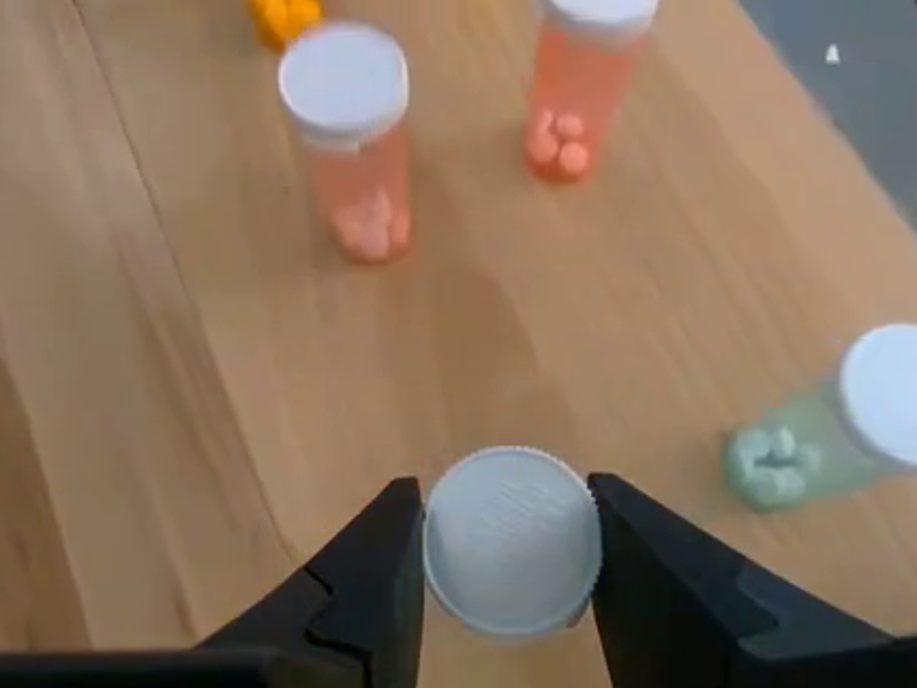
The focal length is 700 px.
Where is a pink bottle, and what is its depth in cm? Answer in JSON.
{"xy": [346, 73], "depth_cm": 14.1}
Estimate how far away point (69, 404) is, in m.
0.34
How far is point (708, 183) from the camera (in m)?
0.20
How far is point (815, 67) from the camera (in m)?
1.46
